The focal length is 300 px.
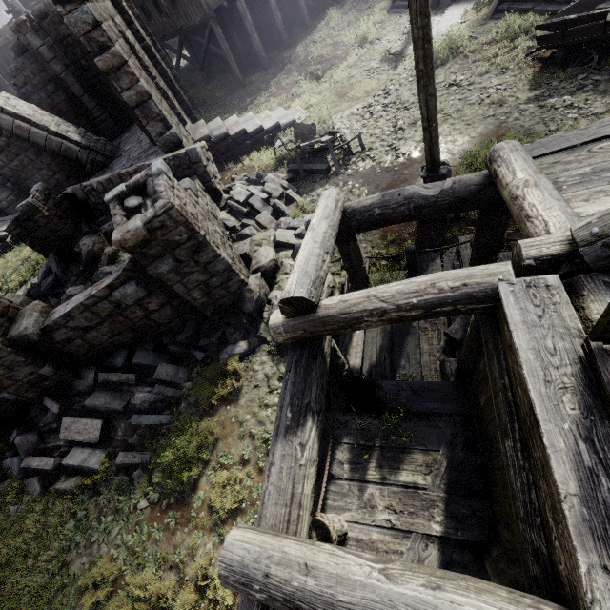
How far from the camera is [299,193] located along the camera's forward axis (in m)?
10.6

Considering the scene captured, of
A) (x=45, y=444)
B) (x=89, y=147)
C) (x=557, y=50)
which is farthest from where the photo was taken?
(x=89, y=147)

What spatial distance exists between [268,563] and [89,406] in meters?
6.35

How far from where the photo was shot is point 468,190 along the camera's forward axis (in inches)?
165

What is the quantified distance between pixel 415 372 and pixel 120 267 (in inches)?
257

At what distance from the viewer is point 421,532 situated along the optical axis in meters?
4.00

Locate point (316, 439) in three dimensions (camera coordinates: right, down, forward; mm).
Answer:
(126, 1429, 3232)

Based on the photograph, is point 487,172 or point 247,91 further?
point 247,91

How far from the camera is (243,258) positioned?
795 centimetres

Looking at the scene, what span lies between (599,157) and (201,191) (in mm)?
9040

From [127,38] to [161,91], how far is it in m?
1.88

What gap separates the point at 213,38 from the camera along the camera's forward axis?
22797 mm

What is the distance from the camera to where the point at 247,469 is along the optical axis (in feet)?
18.1

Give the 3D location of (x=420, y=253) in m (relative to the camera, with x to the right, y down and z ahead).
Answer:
(2.70, -1.21, 7.11)

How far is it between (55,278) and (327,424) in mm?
9622

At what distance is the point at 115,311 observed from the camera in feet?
22.2

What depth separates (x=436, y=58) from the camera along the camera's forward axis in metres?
11.9

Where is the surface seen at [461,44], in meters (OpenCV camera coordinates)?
(6.12, -10.18, 11.91)

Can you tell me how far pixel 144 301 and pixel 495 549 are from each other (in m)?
7.16

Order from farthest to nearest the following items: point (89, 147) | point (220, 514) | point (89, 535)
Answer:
point (89, 147)
point (89, 535)
point (220, 514)

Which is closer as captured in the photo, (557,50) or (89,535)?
(89,535)

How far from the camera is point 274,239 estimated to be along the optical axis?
8398 millimetres

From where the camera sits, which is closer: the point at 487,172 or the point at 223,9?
the point at 487,172
